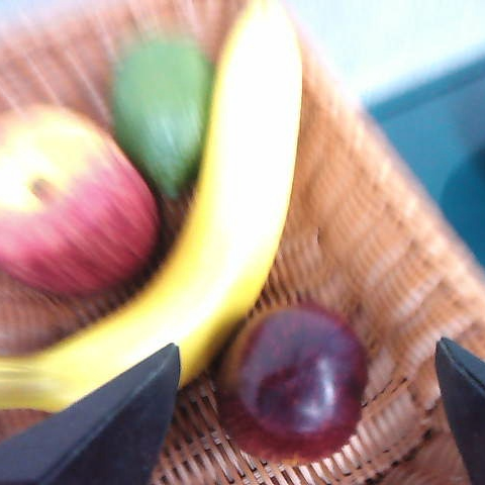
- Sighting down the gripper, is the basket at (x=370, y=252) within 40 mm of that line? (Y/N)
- Y
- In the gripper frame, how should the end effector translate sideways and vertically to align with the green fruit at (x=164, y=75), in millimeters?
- Left 70 mm, then up 69 mm
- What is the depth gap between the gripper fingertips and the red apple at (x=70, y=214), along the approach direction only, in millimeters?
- Roughly 64 mm
